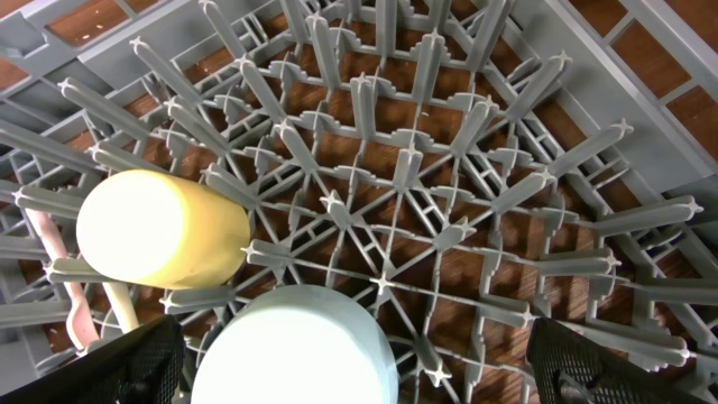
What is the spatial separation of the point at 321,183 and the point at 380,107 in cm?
8.5

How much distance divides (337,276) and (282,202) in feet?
0.241

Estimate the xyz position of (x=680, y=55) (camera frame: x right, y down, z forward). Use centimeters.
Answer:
(18.3, -8.2, 20.4)

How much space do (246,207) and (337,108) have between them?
4.37 inches

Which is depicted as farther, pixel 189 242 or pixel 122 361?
pixel 189 242

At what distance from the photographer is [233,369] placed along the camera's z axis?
0.184m

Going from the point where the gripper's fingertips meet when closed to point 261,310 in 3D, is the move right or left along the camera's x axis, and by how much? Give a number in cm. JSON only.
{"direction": "left", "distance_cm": 5.0}

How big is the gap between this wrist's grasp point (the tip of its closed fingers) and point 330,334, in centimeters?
9.9

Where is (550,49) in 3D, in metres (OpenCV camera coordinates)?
(0.150, -0.117, 0.278)

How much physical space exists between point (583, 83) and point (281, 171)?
238mm

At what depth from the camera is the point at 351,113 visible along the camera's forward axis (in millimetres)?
304

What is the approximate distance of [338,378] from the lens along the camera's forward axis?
0.182m

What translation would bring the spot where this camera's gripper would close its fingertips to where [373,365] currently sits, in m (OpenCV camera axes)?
(0.009, 0.050, 0.093)

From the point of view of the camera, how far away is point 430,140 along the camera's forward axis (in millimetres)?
278

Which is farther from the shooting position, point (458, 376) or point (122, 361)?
point (458, 376)

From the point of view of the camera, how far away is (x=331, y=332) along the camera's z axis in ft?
0.615

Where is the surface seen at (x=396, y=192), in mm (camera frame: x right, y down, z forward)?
(32, -7, 284)

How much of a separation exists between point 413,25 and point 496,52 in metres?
0.075

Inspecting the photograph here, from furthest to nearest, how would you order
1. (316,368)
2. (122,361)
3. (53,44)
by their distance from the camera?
(53,44) → (316,368) → (122,361)

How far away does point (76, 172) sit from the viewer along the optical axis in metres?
0.307

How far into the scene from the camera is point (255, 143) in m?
0.304

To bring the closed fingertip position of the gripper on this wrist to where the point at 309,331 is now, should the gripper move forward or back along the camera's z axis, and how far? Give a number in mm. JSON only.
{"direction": "forward", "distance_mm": 92}

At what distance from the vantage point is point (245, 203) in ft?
0.875

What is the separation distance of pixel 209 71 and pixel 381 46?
15.6cm

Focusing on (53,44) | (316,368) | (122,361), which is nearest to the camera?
(122,361)

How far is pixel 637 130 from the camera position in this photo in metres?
0.249

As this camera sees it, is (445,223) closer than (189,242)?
No
